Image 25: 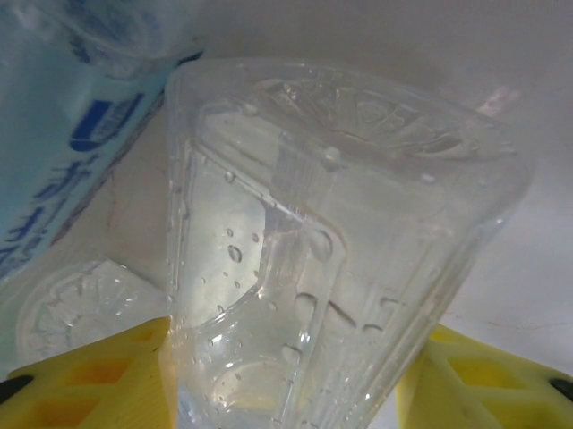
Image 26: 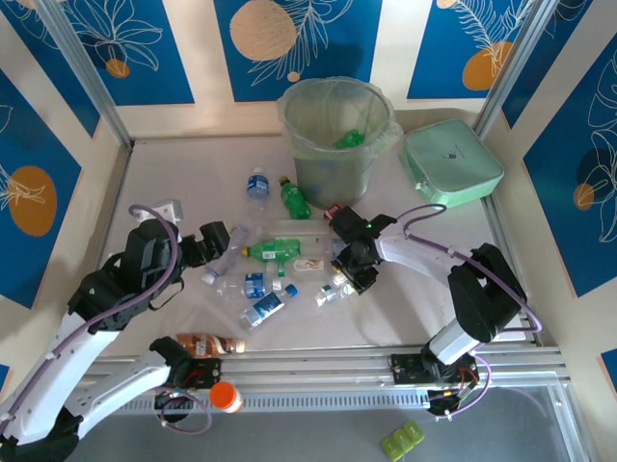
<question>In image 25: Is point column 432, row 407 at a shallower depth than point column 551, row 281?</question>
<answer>Yes</answer>
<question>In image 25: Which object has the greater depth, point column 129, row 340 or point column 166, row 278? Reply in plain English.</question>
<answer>Point column 166, row 278 sits farther back.</answer>
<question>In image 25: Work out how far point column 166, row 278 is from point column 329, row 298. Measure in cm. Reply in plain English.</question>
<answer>My estimate is 7.9 cm.</answer>
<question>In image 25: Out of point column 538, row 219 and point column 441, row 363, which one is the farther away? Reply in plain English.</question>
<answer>I'd go with point column 538, row 219.</answer>
